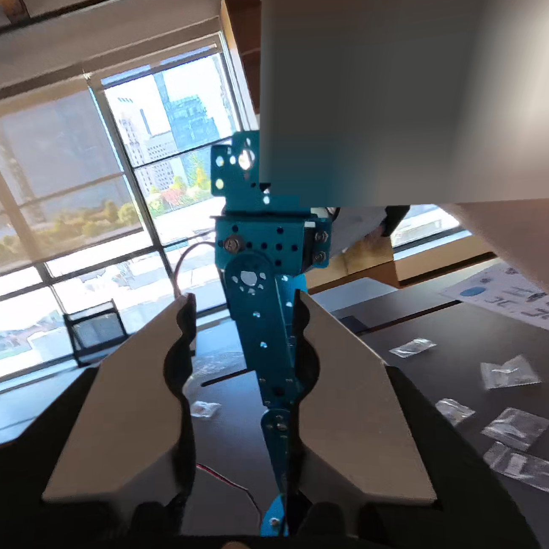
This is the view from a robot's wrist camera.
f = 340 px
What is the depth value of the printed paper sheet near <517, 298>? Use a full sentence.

The printed paper sheet near <517, 298> lies at roughly 68.1 centimetres from the camera.

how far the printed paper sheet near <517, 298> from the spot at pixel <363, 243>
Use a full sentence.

The spot at pixel <363, 243> lies at a distance from the printed paper sheet near <517, 298> of about 272.1 centimetres.

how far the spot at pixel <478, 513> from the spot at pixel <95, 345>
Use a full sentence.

In the real scene, the spot at pixel <478, 513> and the spot at pixel <95, 345> are separated by 292.8 centimetres, point to point.

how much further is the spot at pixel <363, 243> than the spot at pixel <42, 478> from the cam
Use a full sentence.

Along the viewing axis, the spot at pixel <363, 243> lies beyond the spot at pixel <42, 478> by 330.6 centimetres.

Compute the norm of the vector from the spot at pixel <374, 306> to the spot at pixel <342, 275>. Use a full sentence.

The spot at pixel <342, 275> lies at a distance from the spot at pixel <374, 306> of about 257.9 centimetres.

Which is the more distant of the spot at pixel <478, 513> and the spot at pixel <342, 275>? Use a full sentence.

Between the spot at pixel <342, 275> and the spot at pixel <478, 513>, the one that lies farther from the camera is the spot at pixel <342, 275>.

